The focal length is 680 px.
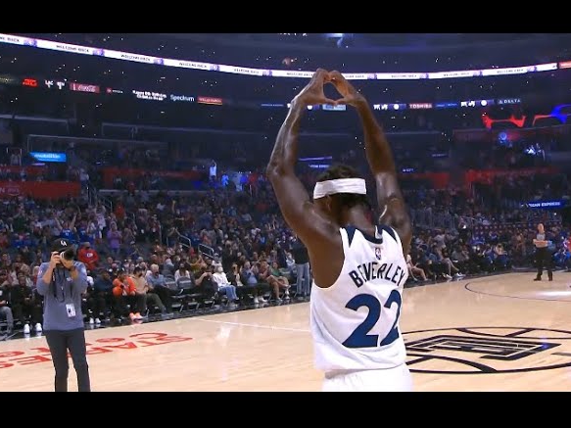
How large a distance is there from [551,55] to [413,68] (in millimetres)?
6196

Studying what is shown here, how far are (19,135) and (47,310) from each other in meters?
18.6

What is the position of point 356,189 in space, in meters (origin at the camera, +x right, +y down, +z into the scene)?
(0.23, -0.08, 2.20)

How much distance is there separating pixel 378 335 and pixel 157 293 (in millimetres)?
10598

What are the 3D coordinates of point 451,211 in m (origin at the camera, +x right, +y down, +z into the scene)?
(6.30, -0.11, 25.69)

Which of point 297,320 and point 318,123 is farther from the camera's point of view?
point 318,123

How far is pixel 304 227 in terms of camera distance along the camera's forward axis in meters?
2.05

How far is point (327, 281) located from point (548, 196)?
27.6 meters

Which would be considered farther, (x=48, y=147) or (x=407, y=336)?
(x=48, y=147)

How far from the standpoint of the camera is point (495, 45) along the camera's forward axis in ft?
102

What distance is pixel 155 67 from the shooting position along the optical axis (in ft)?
84.4

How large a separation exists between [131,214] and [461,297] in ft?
31.2

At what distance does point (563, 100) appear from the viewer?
3103cm

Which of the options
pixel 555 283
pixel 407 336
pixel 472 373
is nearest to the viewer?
pixel 472 373

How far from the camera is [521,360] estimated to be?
7.20 meters

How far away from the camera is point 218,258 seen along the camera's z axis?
15.7m

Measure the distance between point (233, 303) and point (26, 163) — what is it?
10.8 meters

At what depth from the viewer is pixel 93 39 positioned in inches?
912

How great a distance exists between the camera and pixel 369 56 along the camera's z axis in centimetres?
3097

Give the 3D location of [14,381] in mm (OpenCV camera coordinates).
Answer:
(-2795, 1726, 6959)

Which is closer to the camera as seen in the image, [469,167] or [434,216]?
[434,216]

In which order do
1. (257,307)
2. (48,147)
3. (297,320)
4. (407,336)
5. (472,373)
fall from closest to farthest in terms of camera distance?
1. (472,373)
2. (407,336)
3. (297,320)
4. (257,307)
5. (48,147)

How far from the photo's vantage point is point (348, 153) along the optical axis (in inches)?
1229
